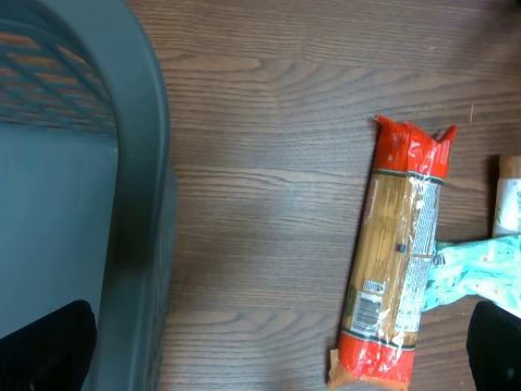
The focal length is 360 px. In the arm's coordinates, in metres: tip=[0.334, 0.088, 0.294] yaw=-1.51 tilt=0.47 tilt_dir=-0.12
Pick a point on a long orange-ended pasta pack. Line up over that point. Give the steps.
Long orange-ended pasta pack: pixel (373, 356)
Spot straight below the gripper: (249, 227)
Error right in the picture ≈ 0.132 m
Error up in the picture ≈ -0.135 m
Picture right, in the arm's axes = (cos(yaw), sin(yaw)) = (cos(-1.51), sin(-1.51)) = (0.061, -0.998)
Picture up, in the arm's axes = (-sin(yaw), cos(yaw)) = (0.998, 0.061)
Move = error right * picture right + error up * picture up = 0.132 * (0.061, -0.998) + (-0.135) * (0.998, 0.061) = (-0.127, -0.140) m
New position = tip + move = (0.334, 0.088) + (-0.127, -0.140) = (0.207, -0.052) m
Distance to move = sqrt((-0.127)^2 + (-0.140)^2) = 0.189 m
Lined up to begin with (within 0.02 m)? 0.189 >= 0.02, so no
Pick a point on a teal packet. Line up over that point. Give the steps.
Teal packet: pixel (479, 267)
Spot straight below the gripper: (249, 227)
Error right in the picture ≈ 0.252 m
Error up in the picture ≈ -0.041 m
Picture right, in the arm's axes = (cos(yaw), sin(yaw)) = (cos(-1.51), sin(-1.51)) = (0.061, -0.998)
Picture up, in the arm's axes = (-sin(yaw), cos(yaw)) = (0.998, 0.061)
Move = error right * picture right + error up * picture up = 0.252 * (0.061, -0.998) + (-0.041) * (0.998, 0.061) = (-0.026, -0.254) m
New position = tip + move = (0.334, 0.088) + (-0.026, -0.254) = (0.308, -0.166) m
Distance to move = sqrt((-0.026)^2 + (-0.254)^2) = 0.255 m
Lined up to begin with (within 0.02 m)? 0.255 >= 0.02, so no
